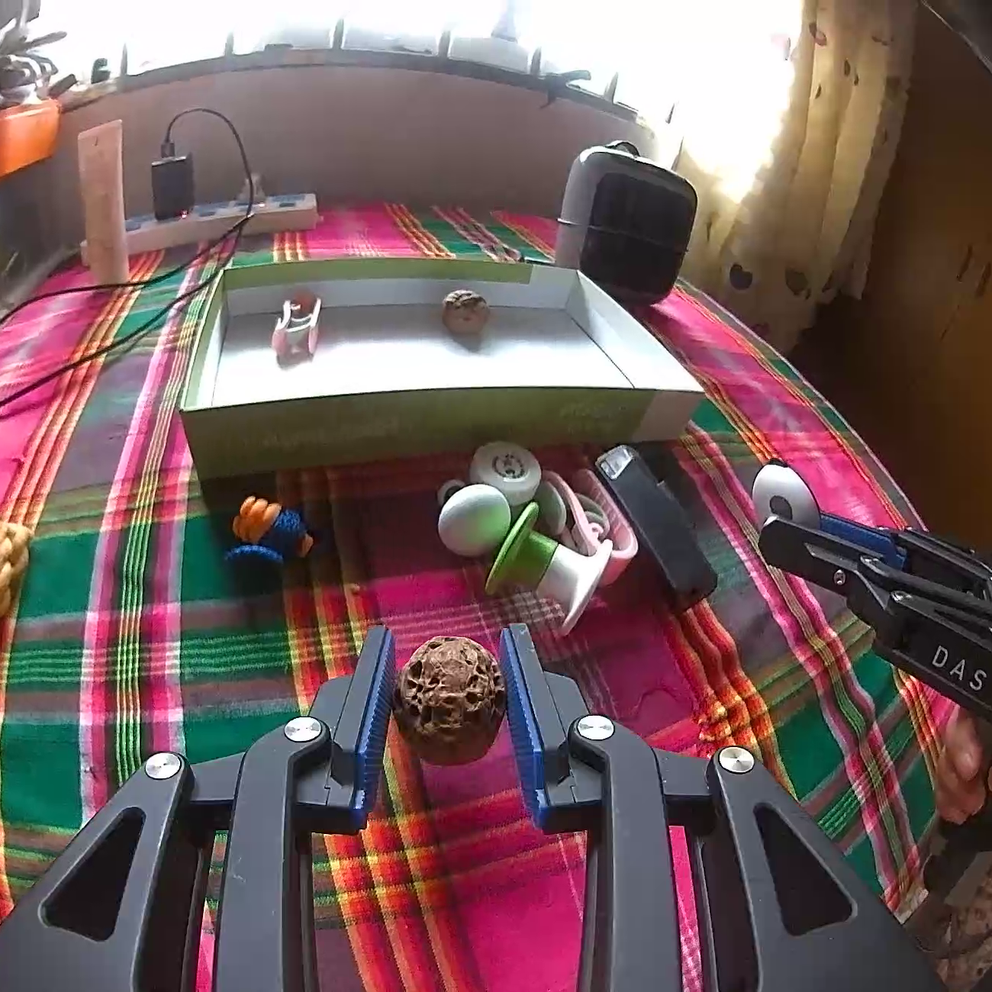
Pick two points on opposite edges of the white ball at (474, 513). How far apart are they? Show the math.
Real span ~ 2.4 cm
Edges: (474, 484), (474, 556)
Span in pixels = 556 - 484 = 72 px
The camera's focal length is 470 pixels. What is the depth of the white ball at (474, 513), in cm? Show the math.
Depth = focal length * real span / span in pixels = 470 * 2.4 / 72 = 15.7 cm
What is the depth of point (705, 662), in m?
0.15
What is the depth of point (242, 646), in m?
0.13
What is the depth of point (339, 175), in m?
0.48
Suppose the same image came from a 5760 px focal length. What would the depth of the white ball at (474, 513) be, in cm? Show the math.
Depth = focal length * real span / span in pixels = 5760 * 2.4 / 72 = 192.0 cm
